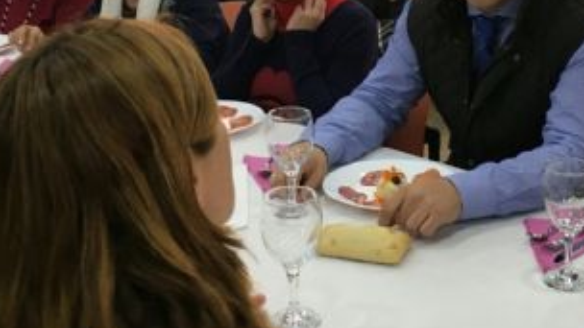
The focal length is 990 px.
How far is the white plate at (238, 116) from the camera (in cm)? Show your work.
Edges: (219, 114), (265, 114)
True size ≈ 11.5 cm
Apparent size = 265 - 219 = 46 px
Distance = focal length * true size / apparent size = 990 * 11.5 / 46 = 247.5 cm
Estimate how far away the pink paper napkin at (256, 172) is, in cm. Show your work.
Edges: (251, 154), (264, 192)
True size ≈ 8.4 cm
Apparent size = sqrt((264 - 251)^2 + (192 - 154)^2) = 40 px
Distance = focal length * true size / apparent size = 990 * 8.4 / 40 = 207.9 cm
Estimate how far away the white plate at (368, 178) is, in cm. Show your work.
Edges: (322, 191), (455, 170)
True size ≈ 27.9 cm
Apparent size = sqrt((455 - 322)^2 + (191 - 170)^2) = 135 px
Distance = focal length * true size / apparent size = 990 * 27.9 / 135 = 204.6 cm
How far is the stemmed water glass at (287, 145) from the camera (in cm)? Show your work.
Edges: (289, 105), (289, 186)
True size ≈ 16.3 cm
Apparent size = 186 - 105 = 81 px
Distance = focal length * true size / apparent size = 990 * 16.3 / 81 = 199.2 cm
